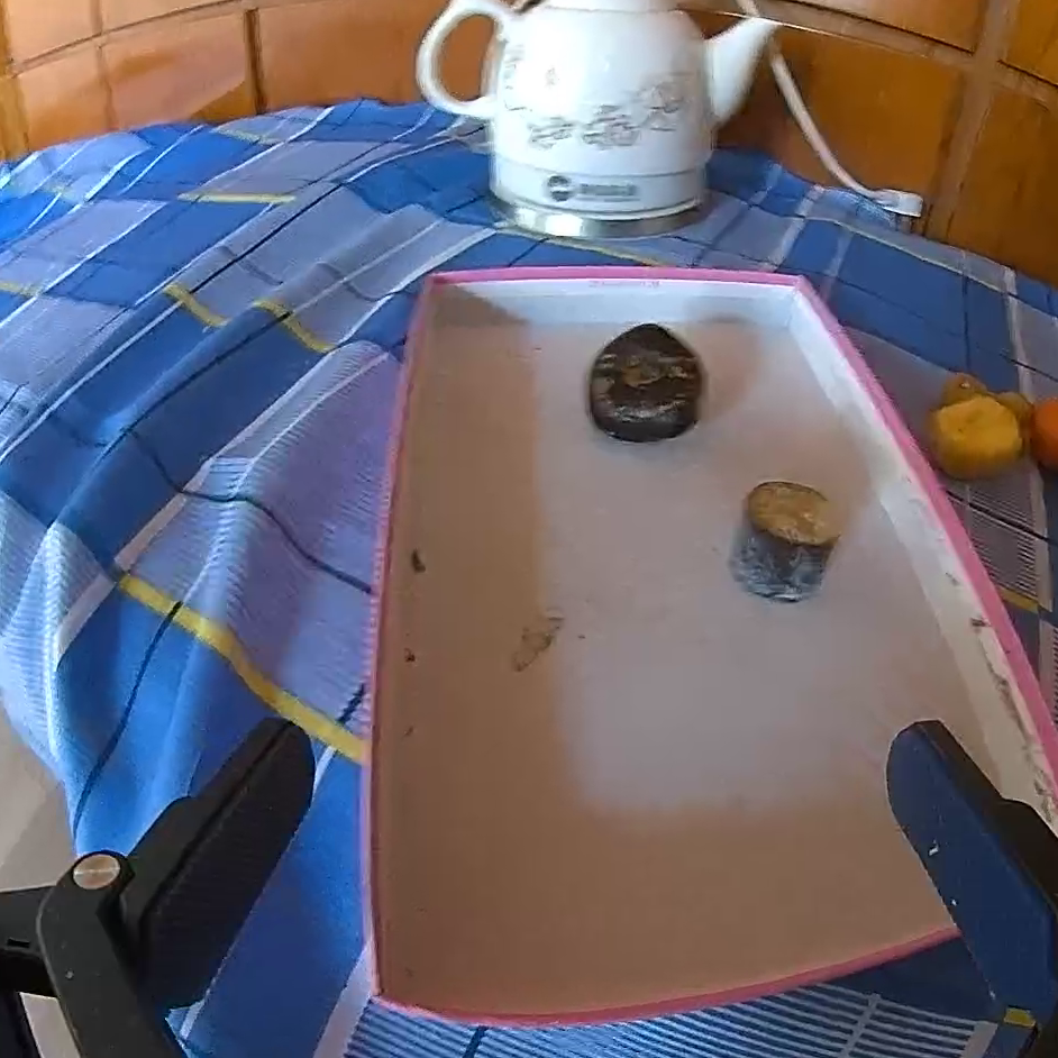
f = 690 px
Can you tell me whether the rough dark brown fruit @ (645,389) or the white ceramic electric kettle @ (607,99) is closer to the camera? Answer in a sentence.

For the rough dark brown fruit @ (645,389) versus the white ceramic electric kettle @ (607,99), closer to the camera is the rough dark brown fruit.

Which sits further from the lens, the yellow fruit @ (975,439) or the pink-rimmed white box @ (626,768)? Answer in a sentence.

Between the pink-rimmed white box @ (626,768) and the yellow fruit @ (975,439), the more distant from the lens is the yellow fruit.

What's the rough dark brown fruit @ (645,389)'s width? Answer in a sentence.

The rough dark brown fruit @ (645,389) is approximately 4.5 centimetres in width.

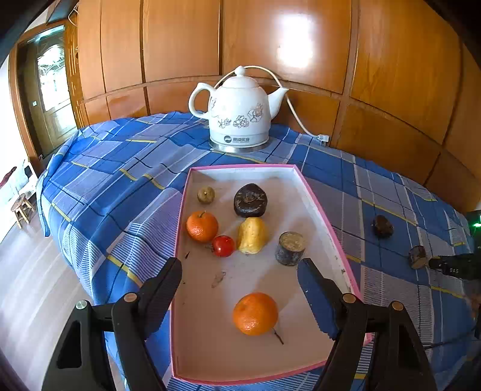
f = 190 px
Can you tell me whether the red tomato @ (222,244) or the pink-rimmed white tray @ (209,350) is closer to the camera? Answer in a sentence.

For the red tomato @ (222,244) versus the pink-rimmed white tray @ (209,350), closer to the camera is the pink-rimmed white tray.

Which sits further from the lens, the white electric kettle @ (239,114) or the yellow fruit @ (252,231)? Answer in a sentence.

Between the yellow fruit @ (252,231) and the white electric kettle @ (239,114), the more distant from the lens is the white electric kettle.

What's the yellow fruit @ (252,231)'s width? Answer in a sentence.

The yellow fruit @ (252,231) is approximately 3.5 centimetres in width.

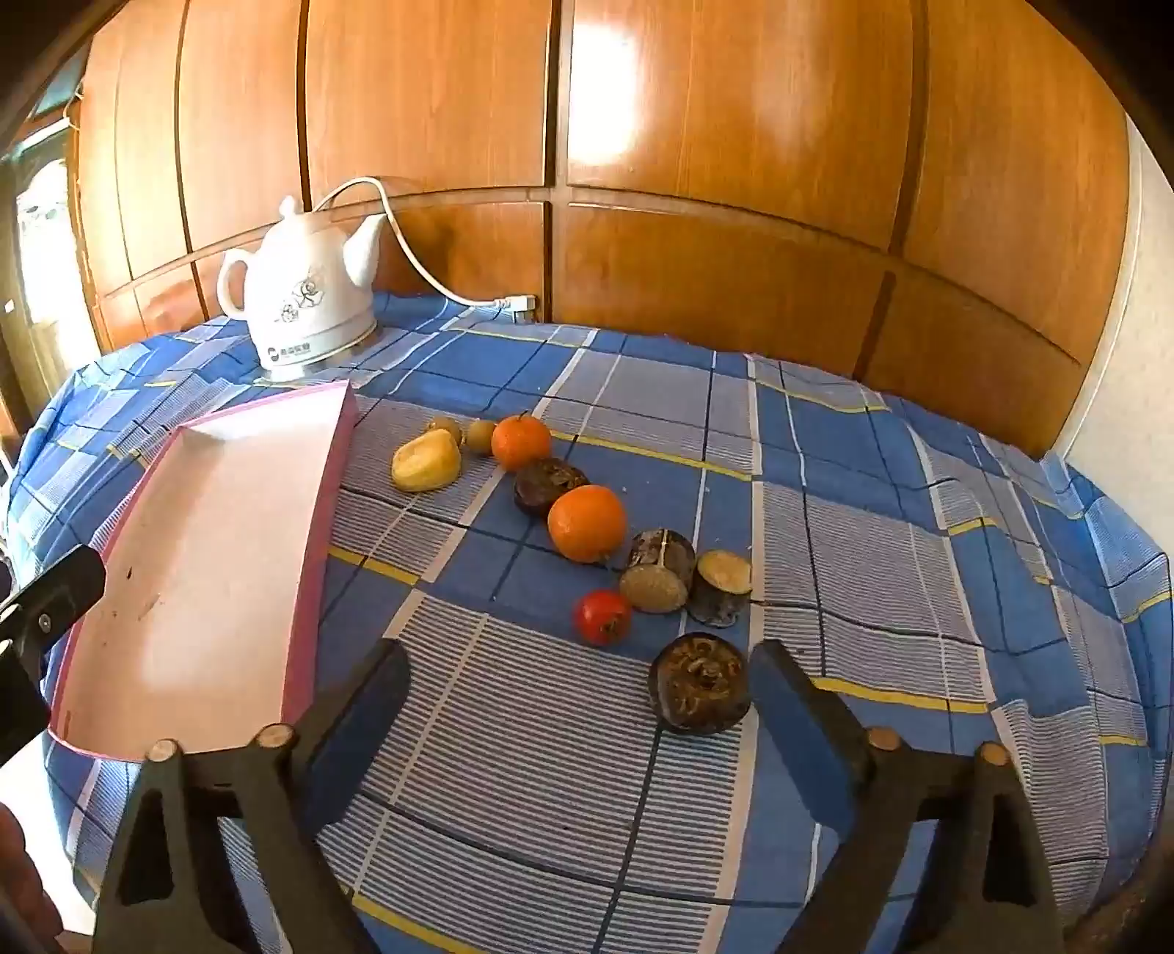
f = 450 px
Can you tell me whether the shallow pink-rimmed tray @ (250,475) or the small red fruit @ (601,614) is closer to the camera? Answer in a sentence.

For the shallow pink-rimmed tray @ (250,475) versus the small red fruit @ (601,614), closer to the camera is the small red fruit.

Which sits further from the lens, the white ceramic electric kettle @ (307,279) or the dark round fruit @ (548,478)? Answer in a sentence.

Between the dark round fruit @ (548,478) and the white ceramic electric kettle @ (307,279), the more distant from the lens is the white ceramic electric kettle.

